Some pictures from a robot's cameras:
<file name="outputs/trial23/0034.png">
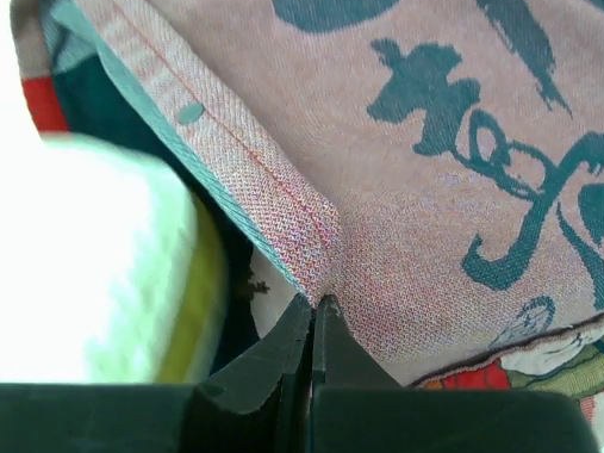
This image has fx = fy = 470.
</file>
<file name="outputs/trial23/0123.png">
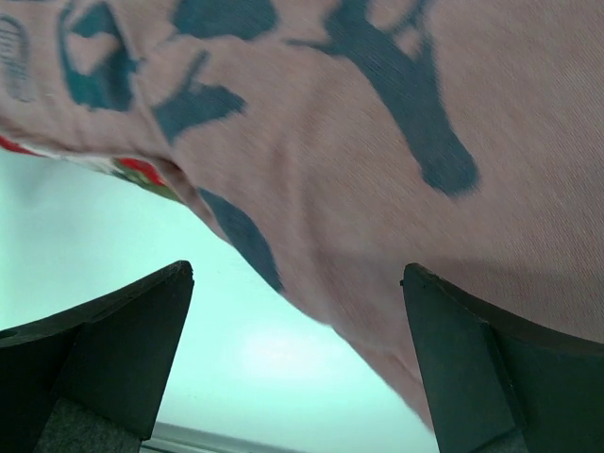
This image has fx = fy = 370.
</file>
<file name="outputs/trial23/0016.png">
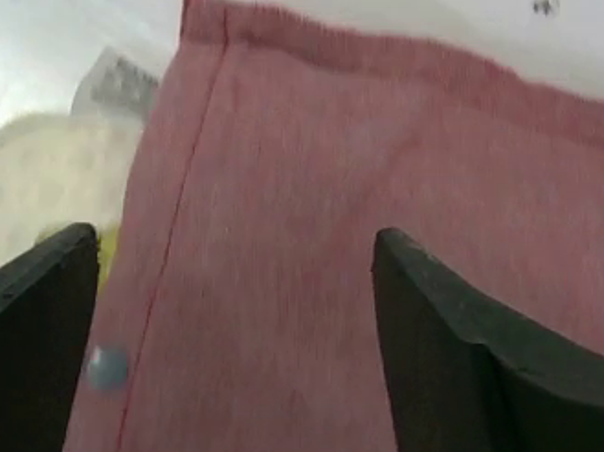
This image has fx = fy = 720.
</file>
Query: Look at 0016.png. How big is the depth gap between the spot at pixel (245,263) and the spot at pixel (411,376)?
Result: About 0.132 m
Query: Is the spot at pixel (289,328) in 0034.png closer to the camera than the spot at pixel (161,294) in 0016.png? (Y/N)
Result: Y
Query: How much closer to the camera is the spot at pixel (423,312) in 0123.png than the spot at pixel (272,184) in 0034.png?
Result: 0.039 m
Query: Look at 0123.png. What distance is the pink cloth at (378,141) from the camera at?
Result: About 0.202 m
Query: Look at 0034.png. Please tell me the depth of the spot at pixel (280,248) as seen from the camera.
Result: About 0.151 m
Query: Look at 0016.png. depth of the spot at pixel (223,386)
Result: About 0.238 m
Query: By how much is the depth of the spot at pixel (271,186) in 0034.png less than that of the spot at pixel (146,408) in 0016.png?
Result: 0.067 m
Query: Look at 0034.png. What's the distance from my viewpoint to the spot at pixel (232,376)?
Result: About 0.082 m
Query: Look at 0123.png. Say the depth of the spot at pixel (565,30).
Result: About 0.171 m
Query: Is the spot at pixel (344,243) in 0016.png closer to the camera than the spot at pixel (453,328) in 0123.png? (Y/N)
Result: N
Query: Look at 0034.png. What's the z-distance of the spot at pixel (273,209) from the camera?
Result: About 0.158 m
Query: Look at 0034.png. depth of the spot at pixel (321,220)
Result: About 0.156 m
